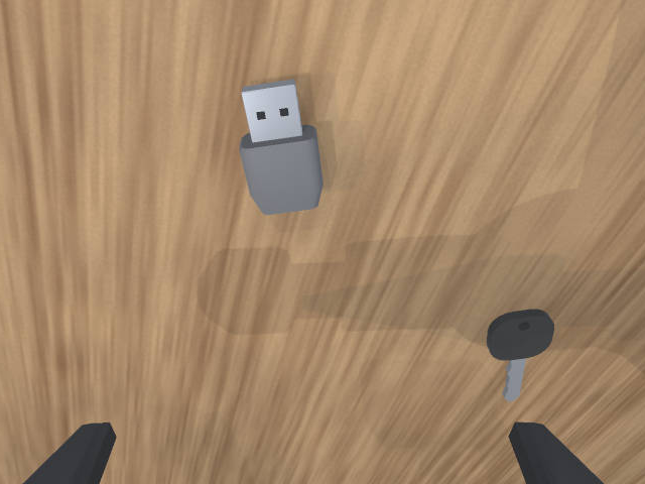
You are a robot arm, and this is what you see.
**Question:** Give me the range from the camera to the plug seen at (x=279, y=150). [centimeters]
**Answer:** 10.4 cm

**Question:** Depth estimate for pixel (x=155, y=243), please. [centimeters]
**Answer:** 12.9 cm

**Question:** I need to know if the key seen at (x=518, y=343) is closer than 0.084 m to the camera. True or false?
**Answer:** false

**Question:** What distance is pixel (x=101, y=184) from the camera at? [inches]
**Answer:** 4.6 in

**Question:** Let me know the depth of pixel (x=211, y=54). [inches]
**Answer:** 4.0 in

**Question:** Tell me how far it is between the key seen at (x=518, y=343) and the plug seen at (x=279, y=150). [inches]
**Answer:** 4.3 in

